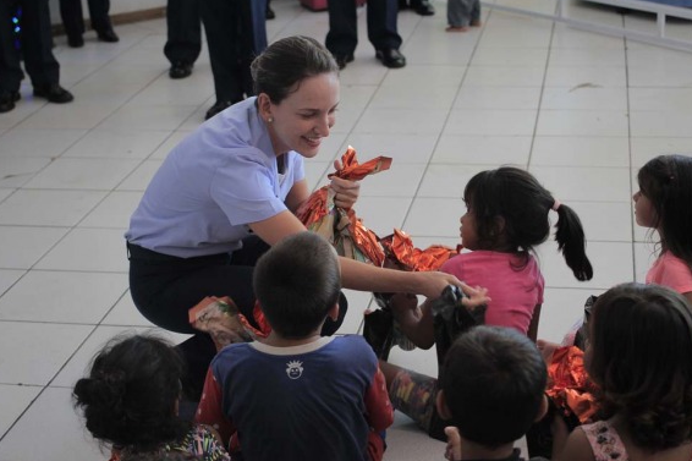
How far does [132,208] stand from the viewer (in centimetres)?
376

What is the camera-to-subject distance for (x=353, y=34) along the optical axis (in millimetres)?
5463

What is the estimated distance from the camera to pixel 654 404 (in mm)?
1665

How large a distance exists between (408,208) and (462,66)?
1.93m

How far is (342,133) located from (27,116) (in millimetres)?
1606

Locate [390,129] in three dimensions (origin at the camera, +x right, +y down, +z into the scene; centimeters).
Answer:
(20, -45, 448)

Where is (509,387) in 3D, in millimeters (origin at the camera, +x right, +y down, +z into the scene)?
(252, 241, 1549)

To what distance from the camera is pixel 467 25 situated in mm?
6082

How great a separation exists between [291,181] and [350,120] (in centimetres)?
208

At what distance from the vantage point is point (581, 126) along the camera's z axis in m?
4.33

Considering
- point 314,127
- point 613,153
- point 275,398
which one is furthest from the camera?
point 613,153

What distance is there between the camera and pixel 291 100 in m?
2.27

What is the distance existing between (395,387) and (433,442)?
156mm

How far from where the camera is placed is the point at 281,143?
238cm

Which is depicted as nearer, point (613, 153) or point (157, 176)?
point (157, 176)

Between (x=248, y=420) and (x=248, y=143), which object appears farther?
(x=248, y=143)

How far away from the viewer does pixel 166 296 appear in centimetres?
242

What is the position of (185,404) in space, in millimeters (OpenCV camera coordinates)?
(-357, 386, 2232)

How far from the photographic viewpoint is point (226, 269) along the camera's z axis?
2.41m

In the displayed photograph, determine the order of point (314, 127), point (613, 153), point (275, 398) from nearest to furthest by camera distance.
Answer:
point (275, 398) < point (314, 127) < point (613, 153)

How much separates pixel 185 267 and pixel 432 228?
1.22 m

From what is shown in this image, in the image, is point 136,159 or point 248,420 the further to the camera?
point 136,159

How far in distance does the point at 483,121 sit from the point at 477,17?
184 centimetres
